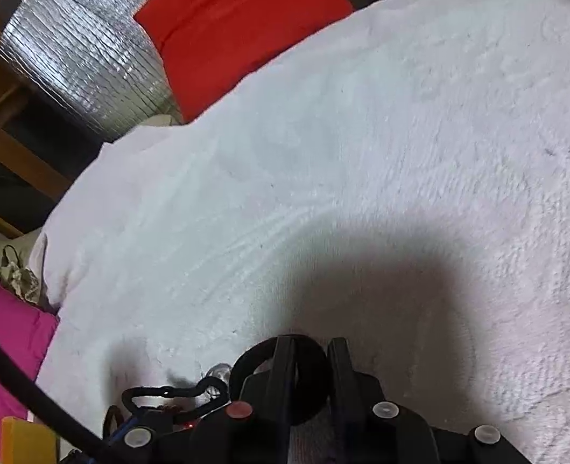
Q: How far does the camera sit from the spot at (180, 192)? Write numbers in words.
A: Thirty-seven centimetres
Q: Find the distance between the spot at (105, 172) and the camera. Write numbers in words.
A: Fifty-three centimetres
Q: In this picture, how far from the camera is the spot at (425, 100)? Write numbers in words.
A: Twenty centimetres
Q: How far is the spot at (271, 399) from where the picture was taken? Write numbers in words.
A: Eight centimetres
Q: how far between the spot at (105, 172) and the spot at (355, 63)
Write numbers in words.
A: Forty-six centimetres
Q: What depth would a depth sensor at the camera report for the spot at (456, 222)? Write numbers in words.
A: Fourteen centimetres
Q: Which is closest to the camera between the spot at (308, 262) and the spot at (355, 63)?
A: The spot at (308, 262)
